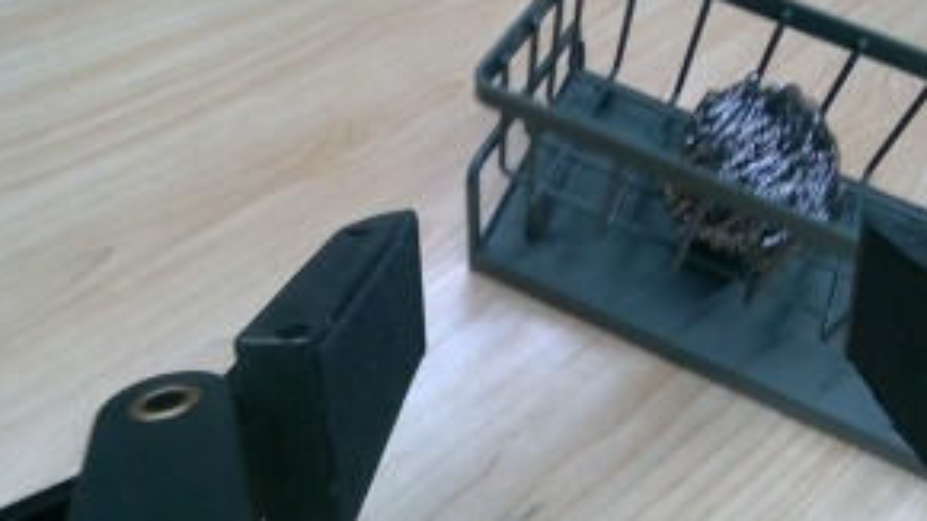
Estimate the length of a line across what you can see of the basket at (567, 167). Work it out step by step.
Actual size ~ 13.5 cm
Edge pixels: (783, 410), (918, 48)
Size in the image = sqrt((918 - 783)**2 + (410 - 48)**2) = 386 px
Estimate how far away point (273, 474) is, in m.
0.071
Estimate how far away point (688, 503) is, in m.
0.239
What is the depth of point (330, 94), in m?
0.325
